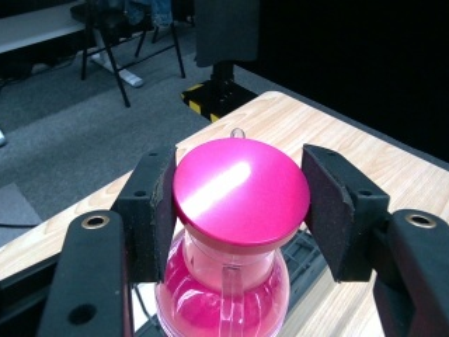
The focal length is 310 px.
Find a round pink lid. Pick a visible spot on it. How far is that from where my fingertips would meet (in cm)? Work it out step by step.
Where the fingertips would meet: pixel (243, 174), depth ≈ 11.2 cm
Round pink lid: pixel (239, 186), depth ≈ 8.9 cm
Ahead = object depth - fingertip depth = 8.9 - 11.2 = -2.3 cm
Right of the fingertips ≈ -0.3 cm
Down from the fingertips ≈ 0.3 cm
Distance = √(ahead² + right² + down²) = √((-2.3)² + (-0.3)² + 0.3²) = 2.3 cm
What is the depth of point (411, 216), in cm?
7.0
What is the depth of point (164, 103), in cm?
169.8
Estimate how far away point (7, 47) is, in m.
1.57
